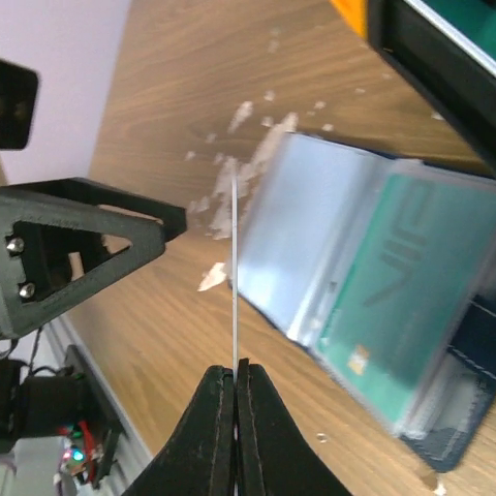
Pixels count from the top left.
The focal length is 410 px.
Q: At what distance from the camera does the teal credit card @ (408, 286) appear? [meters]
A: 0.149 meters
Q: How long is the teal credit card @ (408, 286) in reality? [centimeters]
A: 8.9 centimeters
